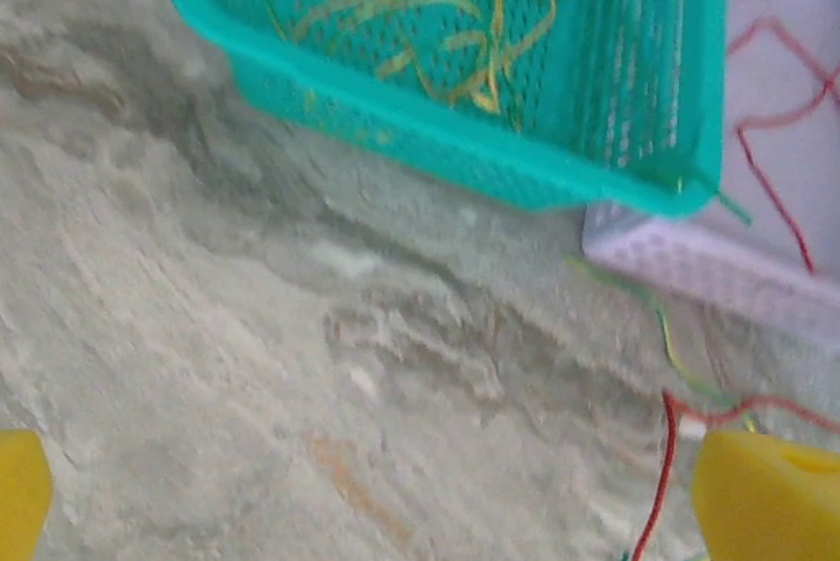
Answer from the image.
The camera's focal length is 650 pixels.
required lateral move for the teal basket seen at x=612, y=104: Right.
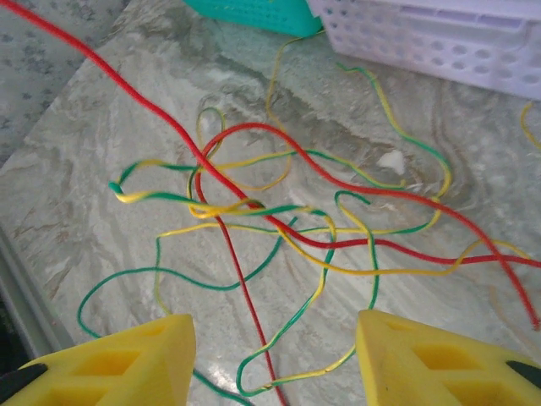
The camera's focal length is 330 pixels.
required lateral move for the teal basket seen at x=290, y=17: Right.
